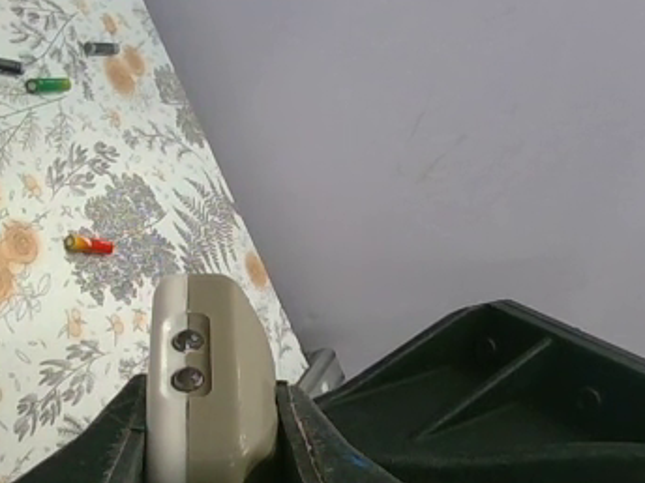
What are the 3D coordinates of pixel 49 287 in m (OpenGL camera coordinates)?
(-0.182, -0.030, -0.474)

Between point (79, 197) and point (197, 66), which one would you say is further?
point (197, 66)

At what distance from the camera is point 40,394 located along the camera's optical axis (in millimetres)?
430

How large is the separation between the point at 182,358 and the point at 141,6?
0.695m

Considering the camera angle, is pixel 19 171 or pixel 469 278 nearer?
pixel 19 171

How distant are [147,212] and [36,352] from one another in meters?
0.203

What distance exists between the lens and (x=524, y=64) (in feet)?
2.377

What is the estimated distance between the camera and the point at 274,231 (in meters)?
0.832

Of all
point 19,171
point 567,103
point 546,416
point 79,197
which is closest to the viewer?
point 546,416

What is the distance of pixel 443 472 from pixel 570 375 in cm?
4.8

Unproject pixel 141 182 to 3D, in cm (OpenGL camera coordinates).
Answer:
(-15.5, 5.1, -62.5)

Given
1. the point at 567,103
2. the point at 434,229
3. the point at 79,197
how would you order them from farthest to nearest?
the point at 434,229, the point at 567,103, the point at 79,197

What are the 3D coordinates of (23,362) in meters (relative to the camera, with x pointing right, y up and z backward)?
(-0.183, -0.074, -0.428)

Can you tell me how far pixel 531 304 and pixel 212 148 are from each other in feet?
1.236

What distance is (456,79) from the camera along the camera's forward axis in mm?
743

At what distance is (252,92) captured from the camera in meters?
0.796

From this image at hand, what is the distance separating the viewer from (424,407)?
179 mm

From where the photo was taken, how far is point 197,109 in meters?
0.815

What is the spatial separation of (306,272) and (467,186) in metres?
0.197

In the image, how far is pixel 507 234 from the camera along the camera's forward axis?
30.31 inches

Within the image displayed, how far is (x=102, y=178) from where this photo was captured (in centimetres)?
57.3

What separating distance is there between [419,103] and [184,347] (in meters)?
0.670
